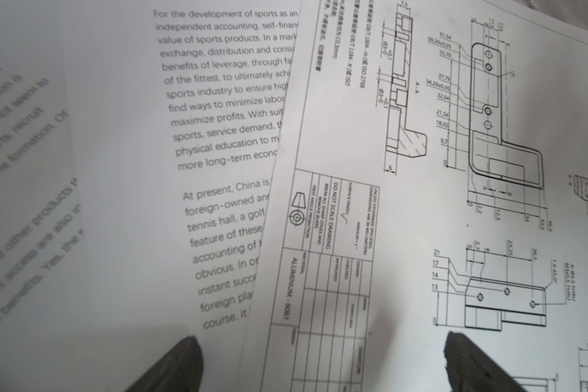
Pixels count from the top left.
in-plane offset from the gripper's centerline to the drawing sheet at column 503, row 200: 0.093 metres right, 0.022 metres up
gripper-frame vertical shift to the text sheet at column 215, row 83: 0.075 metres up
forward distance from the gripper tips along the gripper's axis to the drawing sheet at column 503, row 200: 0.063 metres
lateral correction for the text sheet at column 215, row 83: left
